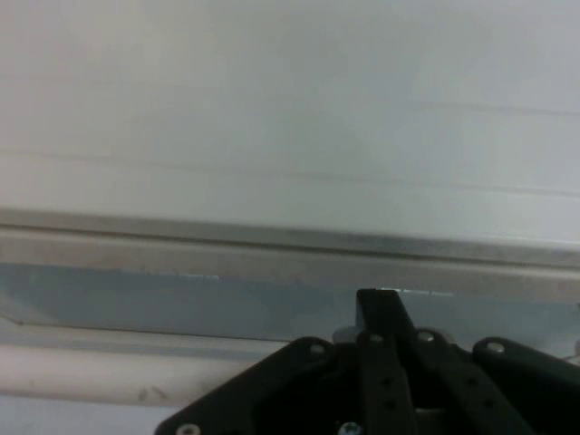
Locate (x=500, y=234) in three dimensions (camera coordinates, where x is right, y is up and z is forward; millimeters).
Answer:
(79, -7, 208)

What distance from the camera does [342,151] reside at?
0.217 meters

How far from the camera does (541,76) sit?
233 millimetres

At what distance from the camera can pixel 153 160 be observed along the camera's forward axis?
0.212 m

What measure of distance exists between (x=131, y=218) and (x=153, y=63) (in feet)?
0.223

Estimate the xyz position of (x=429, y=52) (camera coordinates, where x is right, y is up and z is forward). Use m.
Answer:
(0.059, 0.070, 0.235)

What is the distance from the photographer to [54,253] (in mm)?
217

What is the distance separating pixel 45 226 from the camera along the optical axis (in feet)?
0.689

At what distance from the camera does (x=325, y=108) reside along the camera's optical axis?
0.223 m

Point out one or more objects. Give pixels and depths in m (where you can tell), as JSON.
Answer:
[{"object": "handle", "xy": [90, 372]}, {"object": "metal strip", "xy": [273, 237], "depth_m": 0.210}]

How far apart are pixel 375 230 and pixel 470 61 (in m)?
0.089

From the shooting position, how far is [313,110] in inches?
8.78

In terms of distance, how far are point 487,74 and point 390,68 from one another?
41mm

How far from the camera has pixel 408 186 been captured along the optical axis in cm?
21.2

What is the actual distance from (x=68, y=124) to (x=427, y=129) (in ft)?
0.466
